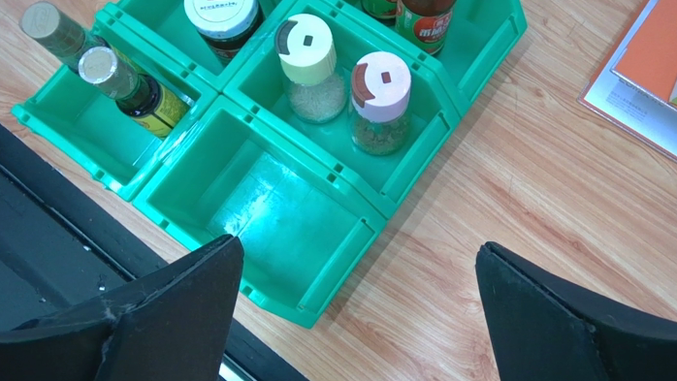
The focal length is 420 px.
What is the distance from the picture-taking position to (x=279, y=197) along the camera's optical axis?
42.6cm

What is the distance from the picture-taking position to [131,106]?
0.332 metres

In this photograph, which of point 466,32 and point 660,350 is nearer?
point 660,350

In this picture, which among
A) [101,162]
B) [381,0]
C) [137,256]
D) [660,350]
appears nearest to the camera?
[660,350]

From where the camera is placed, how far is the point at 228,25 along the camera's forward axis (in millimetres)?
360

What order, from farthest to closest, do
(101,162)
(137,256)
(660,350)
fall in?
(137,256) → (101,162) → (660,350)

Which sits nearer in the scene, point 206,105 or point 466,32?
point 206,105

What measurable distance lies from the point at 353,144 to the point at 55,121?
0.288 m

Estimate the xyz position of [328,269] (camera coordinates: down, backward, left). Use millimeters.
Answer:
(69, -363, 8)

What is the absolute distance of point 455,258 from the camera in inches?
15.72

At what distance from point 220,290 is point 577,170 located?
39.5 cm

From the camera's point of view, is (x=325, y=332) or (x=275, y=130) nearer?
(x=275, y=130)

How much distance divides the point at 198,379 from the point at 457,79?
1.304 ft

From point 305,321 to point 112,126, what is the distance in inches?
11.63

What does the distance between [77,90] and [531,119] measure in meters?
0.469

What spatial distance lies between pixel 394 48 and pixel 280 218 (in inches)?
7.61

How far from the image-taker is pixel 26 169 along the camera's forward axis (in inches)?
18.30

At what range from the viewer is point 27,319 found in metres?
0.417

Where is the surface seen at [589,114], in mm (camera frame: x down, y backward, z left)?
(-78, -417, -259)

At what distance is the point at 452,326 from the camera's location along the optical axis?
38.6 cm

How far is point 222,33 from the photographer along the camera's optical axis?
363 millimetres

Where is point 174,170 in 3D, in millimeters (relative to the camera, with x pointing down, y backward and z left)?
(-17, -362, 139)

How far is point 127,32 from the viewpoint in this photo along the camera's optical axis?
1.269ft
